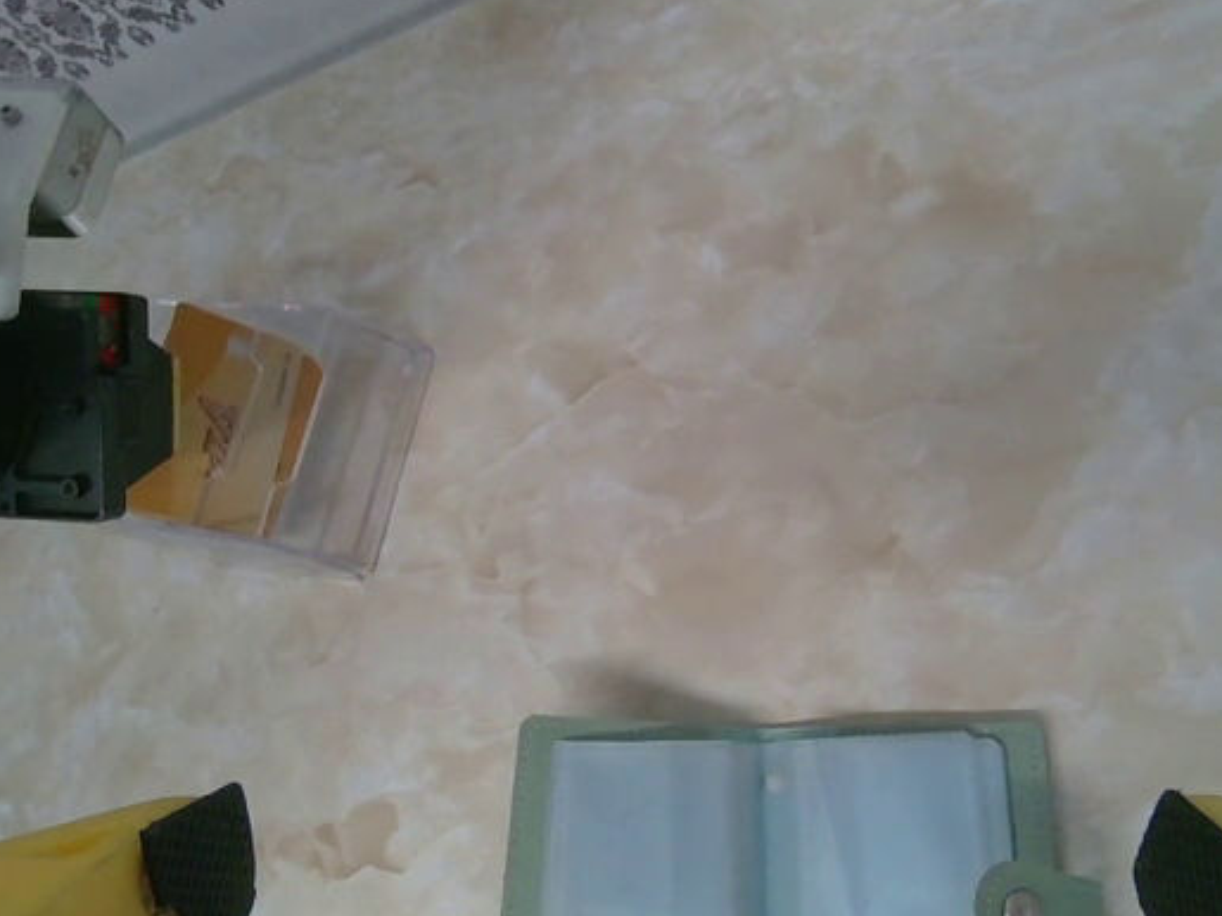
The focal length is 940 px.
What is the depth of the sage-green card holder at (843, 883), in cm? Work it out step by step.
Real span ≈ 15.9 cm
Edges: (506, 881), (1090, 881)
Span in pixels = 1090 − 506 = 584 px
Depth = focal length × real span / span in pixels = 940 × 15.9 / 584 = 25.6 cm
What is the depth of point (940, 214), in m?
0.331
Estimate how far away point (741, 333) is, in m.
0.351
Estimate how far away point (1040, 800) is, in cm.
25.1
